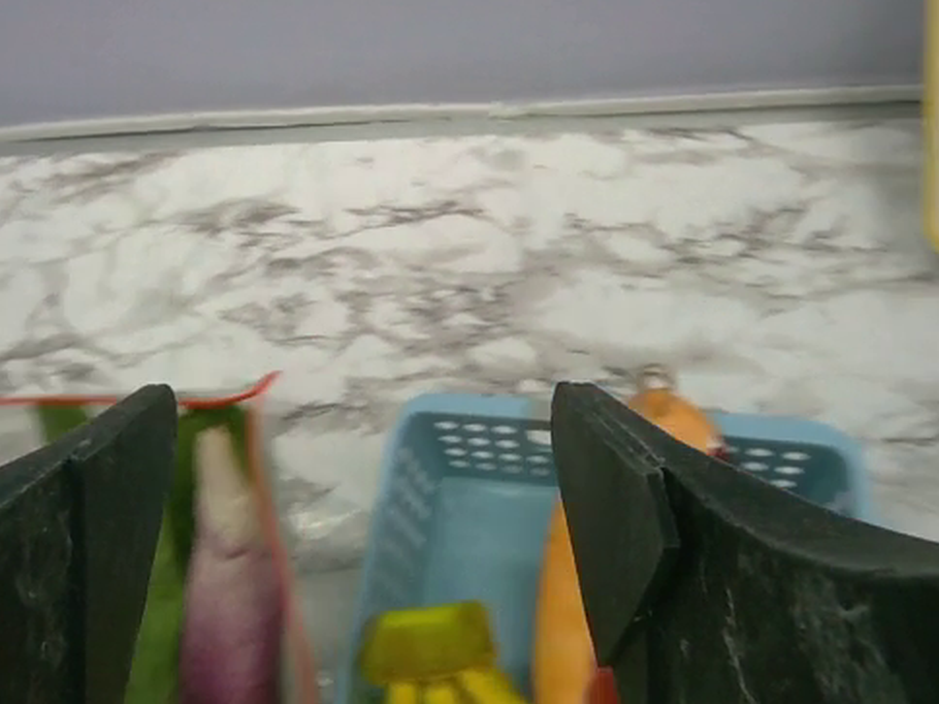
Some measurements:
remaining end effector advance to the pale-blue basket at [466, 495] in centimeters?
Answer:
around 11 cm
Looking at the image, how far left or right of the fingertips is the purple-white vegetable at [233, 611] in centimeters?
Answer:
5 cm to the left
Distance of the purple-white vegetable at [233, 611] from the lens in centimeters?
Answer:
around 27 cm
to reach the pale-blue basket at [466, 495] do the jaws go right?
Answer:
yes
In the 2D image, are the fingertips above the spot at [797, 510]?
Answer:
yes
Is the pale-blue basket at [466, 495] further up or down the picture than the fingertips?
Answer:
down
